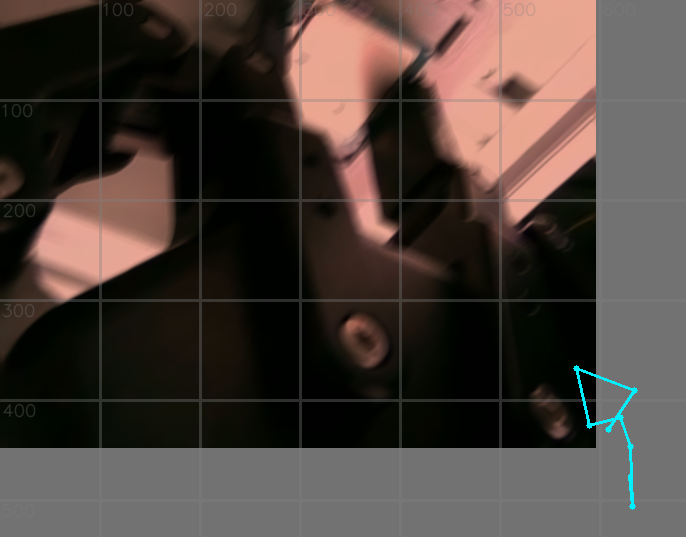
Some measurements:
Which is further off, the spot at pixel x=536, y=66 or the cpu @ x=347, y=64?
The spot at pixel x=536, y=66.
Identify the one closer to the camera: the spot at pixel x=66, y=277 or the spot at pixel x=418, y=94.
The spot at pixel x=418, y=94.
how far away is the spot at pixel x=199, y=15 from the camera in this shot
154 millimetres.
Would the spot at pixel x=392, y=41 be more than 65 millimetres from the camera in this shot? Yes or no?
Yes.
